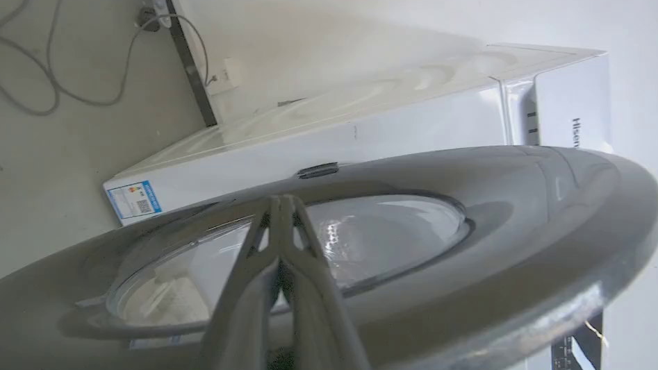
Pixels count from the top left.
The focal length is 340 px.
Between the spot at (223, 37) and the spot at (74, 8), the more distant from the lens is the spot at (223, 37).
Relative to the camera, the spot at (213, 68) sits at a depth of 109.0 centimetres.
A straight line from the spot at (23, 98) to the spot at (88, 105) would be 13.3 centimetres long.
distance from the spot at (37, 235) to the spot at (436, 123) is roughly 69.6 centimetres
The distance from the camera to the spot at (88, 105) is 65.3 centimetres.
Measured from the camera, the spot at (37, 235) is 51.2 centimetres away.
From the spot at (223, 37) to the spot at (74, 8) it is 46.5 centimetres.
